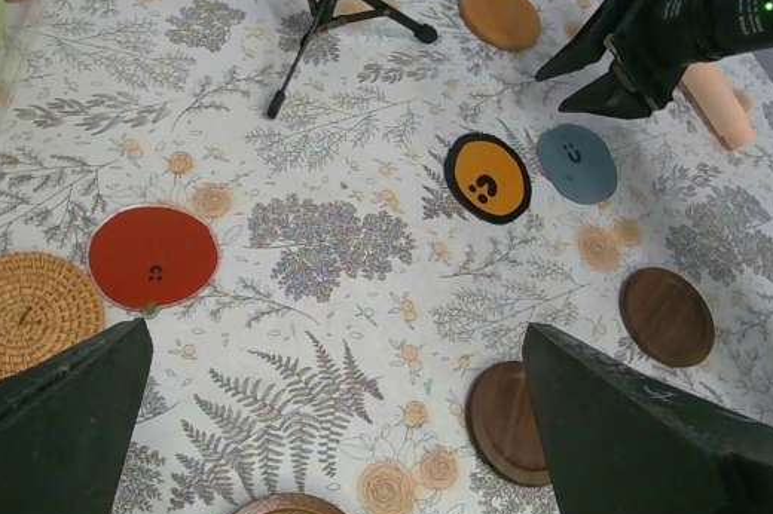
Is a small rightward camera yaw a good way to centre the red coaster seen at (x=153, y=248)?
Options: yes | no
no

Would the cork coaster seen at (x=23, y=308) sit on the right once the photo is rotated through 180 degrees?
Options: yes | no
yes

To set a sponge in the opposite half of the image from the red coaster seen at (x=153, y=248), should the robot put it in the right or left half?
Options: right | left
right

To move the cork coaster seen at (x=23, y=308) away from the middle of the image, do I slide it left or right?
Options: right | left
left

